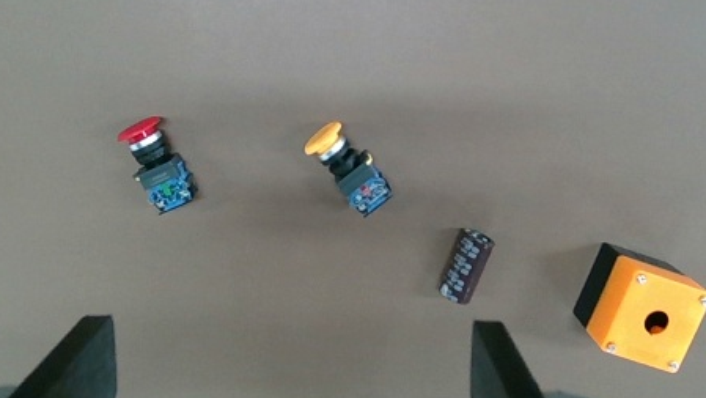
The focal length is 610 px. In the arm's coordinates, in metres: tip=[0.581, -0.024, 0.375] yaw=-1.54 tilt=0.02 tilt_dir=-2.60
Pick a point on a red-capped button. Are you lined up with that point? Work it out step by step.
Red-capped button: at (143, 128)
Where the gripper would land: (317, 123)
Error right in the image: about -0.144 m
Error up in the image: about 0.003 m
Image right, in the arm's axes = (cos(yaw), sin(yaw)) = (cos(-1.54), sin(-1.54)) = (0.031, -1.000)
Image up, in the arm's axes = (-sin(yaw), cos(yaw)) = (1.000, 0.031)
Move = error right * image right + error up * image up = -0.144 * (0.031, -1.000) + 0.003 * (1.000, 0.031) = (-0.001, 0.144) m
New position = tip + move = (0.581, -0.024) + (-0.001, 0.144) = (0.580, 0.120) m
Length of the move = sqrt((-0.001)^2 + 0.144^2) = 0.144 m
Lined up (within 0.02 m)? 0.144 >= 0.02, so no
